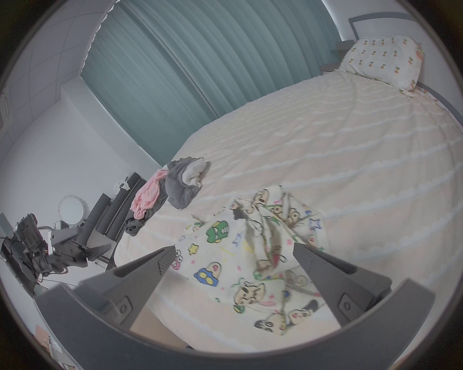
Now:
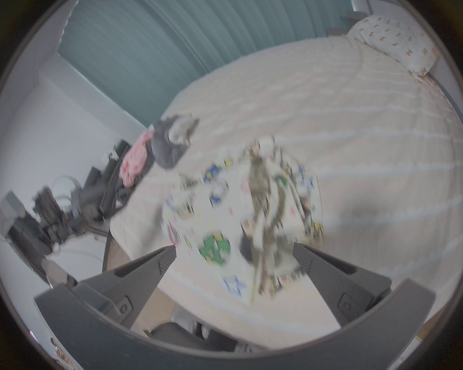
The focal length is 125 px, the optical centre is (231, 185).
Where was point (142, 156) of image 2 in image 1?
[155, 193]
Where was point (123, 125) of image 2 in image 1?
[137, 159]
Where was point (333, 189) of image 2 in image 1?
[339, 229]
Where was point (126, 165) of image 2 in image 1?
[138, 199]
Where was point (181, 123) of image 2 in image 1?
[194, 166]
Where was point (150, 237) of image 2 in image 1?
hidden
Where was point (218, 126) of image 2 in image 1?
[229, 171]
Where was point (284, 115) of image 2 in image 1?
[289, 161]
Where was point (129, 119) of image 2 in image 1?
[143, 153]
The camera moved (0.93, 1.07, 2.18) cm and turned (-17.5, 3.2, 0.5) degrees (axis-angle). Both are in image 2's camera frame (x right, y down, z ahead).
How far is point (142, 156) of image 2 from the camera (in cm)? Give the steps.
In image 1: (155, 193)
Lens distortion: too large to triangulate
Estimated depth: about 51.1 cm
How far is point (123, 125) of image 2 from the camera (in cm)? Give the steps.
In image 1: (137, 159)
Lens distortion: too large to triangulate
Estimated depth: about 161.4 cm
